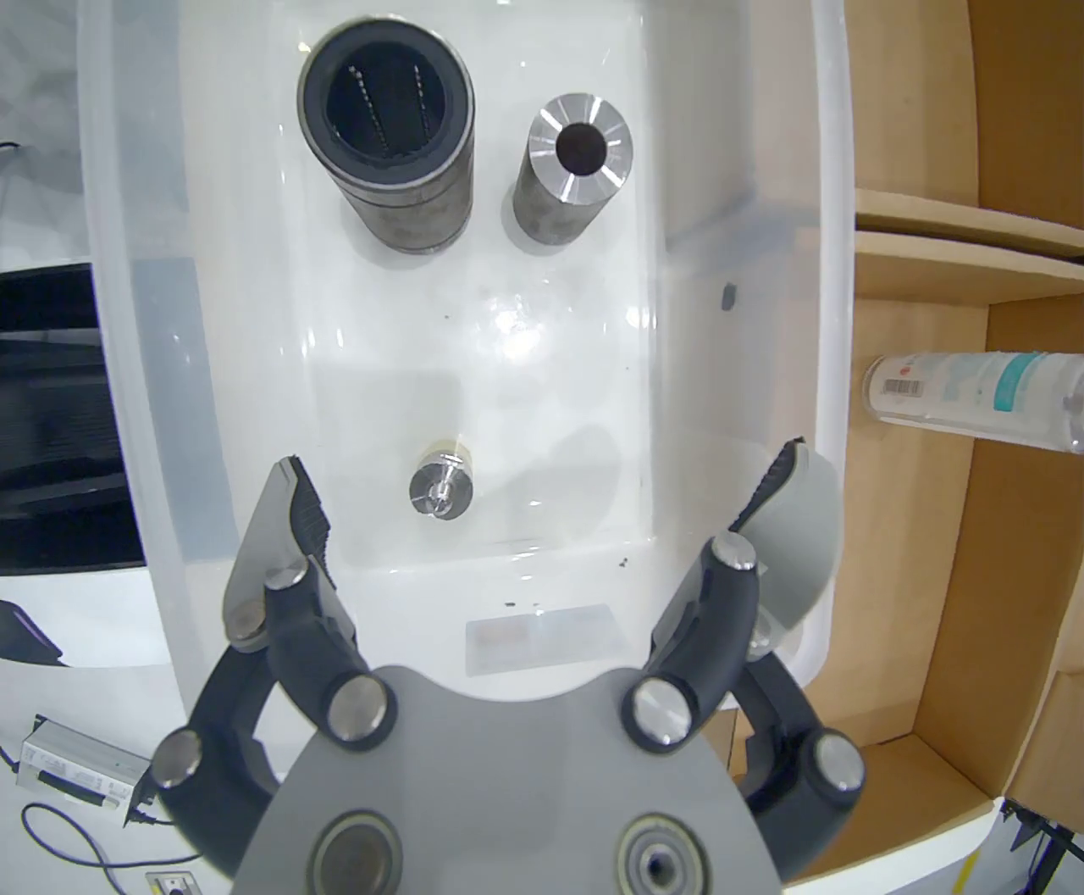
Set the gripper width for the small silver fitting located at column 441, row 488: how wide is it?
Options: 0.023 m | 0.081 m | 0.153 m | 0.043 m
0.023 m
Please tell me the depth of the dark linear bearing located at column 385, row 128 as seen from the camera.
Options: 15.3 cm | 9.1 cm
15.3 cm
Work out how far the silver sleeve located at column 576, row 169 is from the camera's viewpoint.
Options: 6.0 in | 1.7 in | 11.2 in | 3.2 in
6.0 in
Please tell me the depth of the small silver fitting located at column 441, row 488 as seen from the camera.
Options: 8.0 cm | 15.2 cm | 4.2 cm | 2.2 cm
15.2 cm
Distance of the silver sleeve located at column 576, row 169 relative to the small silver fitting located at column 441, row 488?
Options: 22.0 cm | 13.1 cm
13.1 cm
